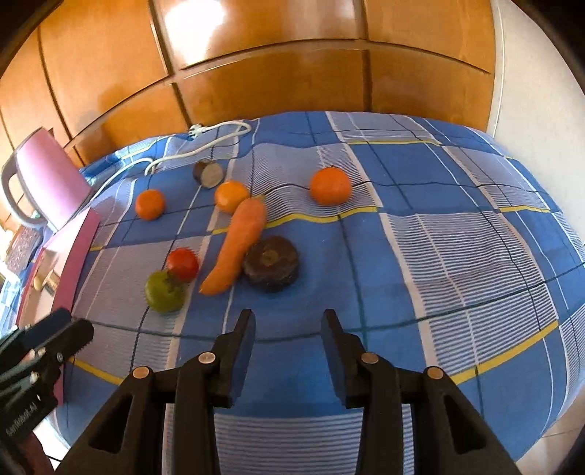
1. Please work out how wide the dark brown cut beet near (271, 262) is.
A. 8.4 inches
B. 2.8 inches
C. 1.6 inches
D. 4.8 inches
C
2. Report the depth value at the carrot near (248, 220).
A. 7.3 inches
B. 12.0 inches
A
